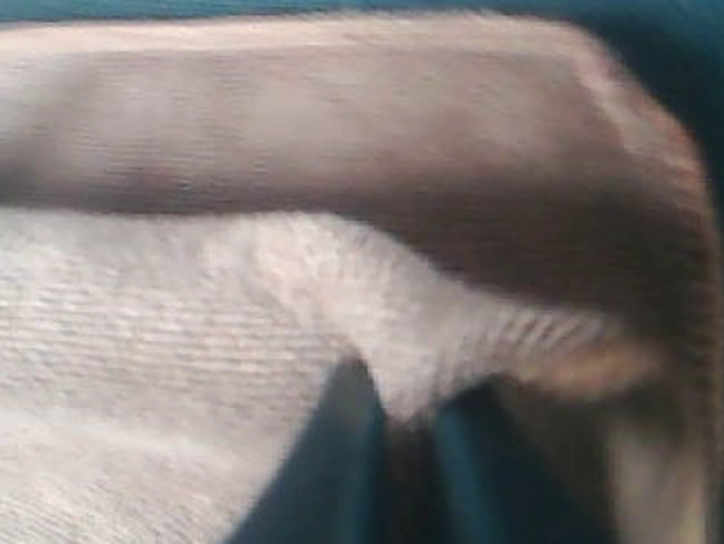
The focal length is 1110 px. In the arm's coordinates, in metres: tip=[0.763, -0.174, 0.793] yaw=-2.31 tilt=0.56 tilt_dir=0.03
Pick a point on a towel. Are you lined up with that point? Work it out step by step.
Towel: pixel (16, 306)
Going straight down, the gripper lands at: (515, 376)
Gap right in the image ≈ -0.085 m
Gap up in the image ≈ 0.007 m
Image right, in the arm's axes = (cos(yaw), sin(yaw)) = (cos(-2.31), sin(-2.31)) = (-0.674, -0.739)
Image up, in the arm's axes = (-sin(yaw), cos(yaw)) = (0.739, -0.674)
Move = gap right × image right + gap up × image up = -0.085 × (-0.674, -0.739) + 0.007 × (0.739, -0.674) = (0.062, 0.058) m
Goal = tip + move = (0.763, -0.174) + (0.062, 0.058) = (0.825, -0.116) m
Distance to move = √(0.062² + 0.058²) = 0.085 m
Lined up (within 0.02 m)? 0.085 ≥ 0.02, so no
